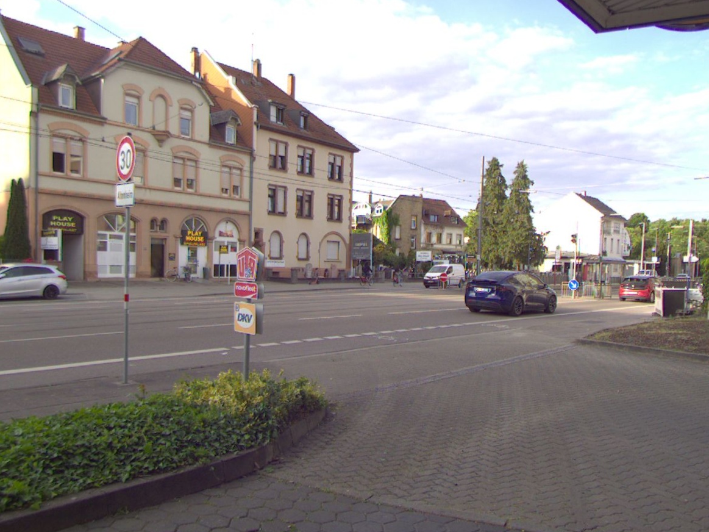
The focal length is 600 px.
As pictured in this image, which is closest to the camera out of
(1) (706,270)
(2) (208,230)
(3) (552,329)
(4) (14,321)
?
(4) (14,321)

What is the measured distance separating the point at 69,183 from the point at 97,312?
1965cm

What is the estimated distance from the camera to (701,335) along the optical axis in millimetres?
12700

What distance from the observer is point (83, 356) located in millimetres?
10439

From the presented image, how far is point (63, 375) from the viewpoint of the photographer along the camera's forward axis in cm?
896

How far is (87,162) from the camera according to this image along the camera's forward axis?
113 feet

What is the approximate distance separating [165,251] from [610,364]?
33182mm

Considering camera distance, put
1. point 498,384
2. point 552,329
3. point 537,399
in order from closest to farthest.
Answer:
1. point 537,399
2. point 498,384
3. point 552,329

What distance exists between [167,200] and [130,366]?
1215 inches

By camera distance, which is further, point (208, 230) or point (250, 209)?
point (250, 209)

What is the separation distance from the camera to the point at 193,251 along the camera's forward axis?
40.9 m

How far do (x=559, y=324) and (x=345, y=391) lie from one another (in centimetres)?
1178

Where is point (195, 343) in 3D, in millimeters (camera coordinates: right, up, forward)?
(-3320, -1563, 12317)

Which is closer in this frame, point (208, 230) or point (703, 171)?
point (208, 230)

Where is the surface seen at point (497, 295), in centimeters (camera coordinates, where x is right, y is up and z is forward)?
(522, -106, 2231)

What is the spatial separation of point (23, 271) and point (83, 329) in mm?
13241

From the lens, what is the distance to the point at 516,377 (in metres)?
9.31

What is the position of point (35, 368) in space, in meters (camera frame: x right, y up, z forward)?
(-5.06, -1.56, 9.21)

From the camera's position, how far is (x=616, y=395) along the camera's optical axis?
796cm

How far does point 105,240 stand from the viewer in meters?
35.7

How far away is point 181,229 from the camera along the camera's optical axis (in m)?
40.0

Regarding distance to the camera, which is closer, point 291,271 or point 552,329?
point 552,329

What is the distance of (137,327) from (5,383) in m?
5.89
